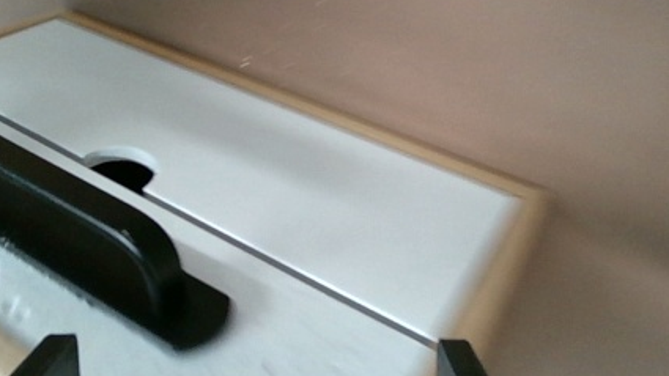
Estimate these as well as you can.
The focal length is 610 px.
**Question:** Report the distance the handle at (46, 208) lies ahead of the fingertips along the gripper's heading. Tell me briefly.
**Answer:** 2.3 inches from the fingertips.

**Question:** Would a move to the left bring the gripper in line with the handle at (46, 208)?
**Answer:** yes

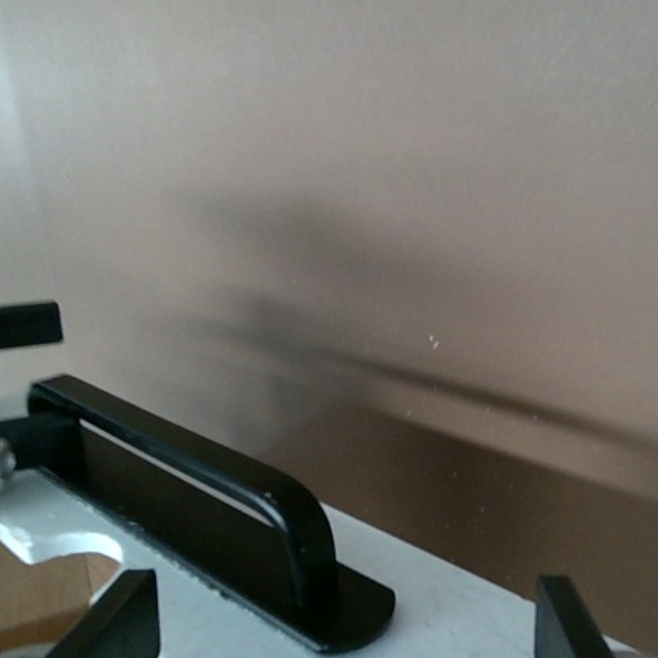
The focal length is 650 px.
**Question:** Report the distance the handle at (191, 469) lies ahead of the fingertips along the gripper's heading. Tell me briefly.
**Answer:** 2.2 inches from the fingertips.

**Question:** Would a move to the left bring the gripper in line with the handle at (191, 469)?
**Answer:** yes

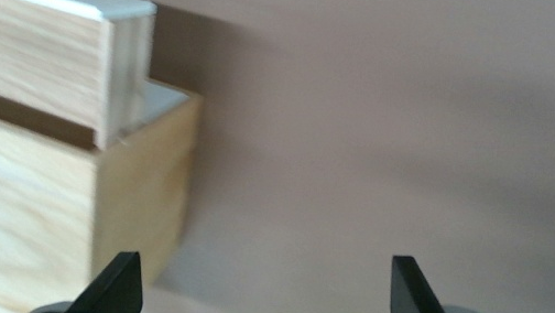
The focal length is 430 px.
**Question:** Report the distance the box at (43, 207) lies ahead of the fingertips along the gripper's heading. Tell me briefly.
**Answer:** 8.5 inches from the fingertips.

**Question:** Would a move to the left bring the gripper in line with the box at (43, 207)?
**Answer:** yes

